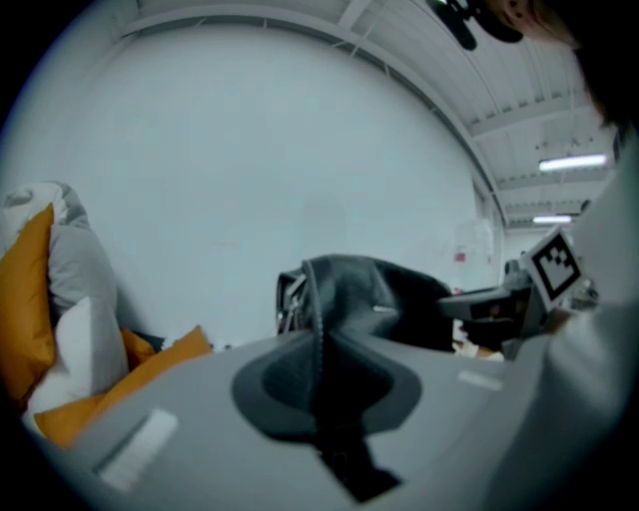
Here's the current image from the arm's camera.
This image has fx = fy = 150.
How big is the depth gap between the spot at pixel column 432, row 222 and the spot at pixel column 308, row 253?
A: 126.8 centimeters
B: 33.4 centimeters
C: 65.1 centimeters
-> B: 33.4 centimeters
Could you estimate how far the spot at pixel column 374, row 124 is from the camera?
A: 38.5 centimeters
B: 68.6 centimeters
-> B: 68.6 centimeters
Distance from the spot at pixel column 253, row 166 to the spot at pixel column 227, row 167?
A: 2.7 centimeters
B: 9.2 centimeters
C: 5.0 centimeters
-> B: 9.2 centimeters
